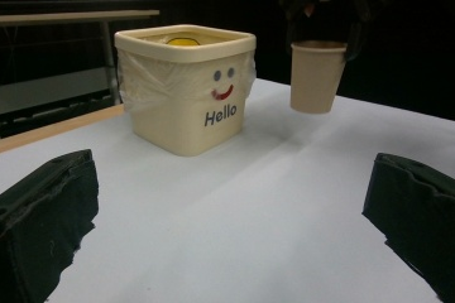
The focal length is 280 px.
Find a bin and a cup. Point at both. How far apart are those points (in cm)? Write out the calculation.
Bin: pixel (187, 65), depth: about 31.9 cm
Cup: pixel (319, 61), depth: about 33.1 cm
Gap across the image: about 15.9 cm
Depth gap = 33.1 - 31.9 = 1.2 cm
Straight-line distance = sqrt(gap across the image^2 + depth gap^2) = sqrt(15.9^2 + 1.2^2) = 15.9 cm
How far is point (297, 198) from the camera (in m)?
0.307
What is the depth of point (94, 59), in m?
1.936
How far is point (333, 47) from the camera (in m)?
0.360
